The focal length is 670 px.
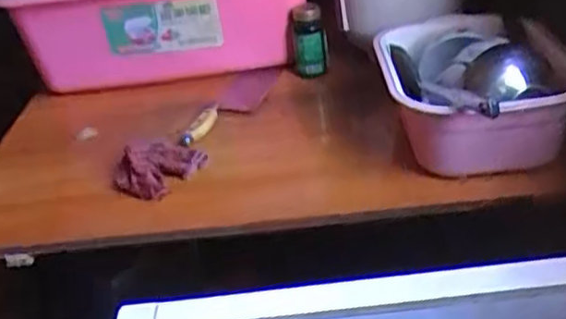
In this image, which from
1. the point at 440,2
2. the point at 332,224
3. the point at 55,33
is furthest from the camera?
the point at 440,2

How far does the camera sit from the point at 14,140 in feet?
3.164

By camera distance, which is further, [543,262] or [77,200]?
[77,200]

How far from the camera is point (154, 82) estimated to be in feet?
3.551

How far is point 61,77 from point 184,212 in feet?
1.192

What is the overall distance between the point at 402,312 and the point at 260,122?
42.0 cm

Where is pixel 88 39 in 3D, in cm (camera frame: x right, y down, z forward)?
(-29.1, -18.0, 100.7)

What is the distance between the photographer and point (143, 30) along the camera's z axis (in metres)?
0.996

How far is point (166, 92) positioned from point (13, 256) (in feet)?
1.297

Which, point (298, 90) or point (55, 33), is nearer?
point (55, 33)

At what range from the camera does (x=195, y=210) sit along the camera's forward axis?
85.2 cm

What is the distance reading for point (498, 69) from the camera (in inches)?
30.17

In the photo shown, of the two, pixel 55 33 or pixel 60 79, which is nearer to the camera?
pixel 55 33

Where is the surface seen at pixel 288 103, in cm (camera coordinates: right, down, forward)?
(0.9, -9.5, 113.0)

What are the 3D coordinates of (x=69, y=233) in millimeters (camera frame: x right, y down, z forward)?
(-270, 93, 858)

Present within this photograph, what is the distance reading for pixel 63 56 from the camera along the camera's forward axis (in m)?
1.017

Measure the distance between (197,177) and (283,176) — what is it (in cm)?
11.2

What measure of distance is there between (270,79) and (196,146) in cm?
26.3

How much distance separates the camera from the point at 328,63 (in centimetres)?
115.1

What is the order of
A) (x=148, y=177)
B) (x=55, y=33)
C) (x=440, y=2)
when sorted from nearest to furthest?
(x=148, y=177) < (x=55, y=33) < (x=440, y=2)

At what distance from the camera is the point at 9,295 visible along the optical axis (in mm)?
1369

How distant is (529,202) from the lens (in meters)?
0.767

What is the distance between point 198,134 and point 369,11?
36.5 cm
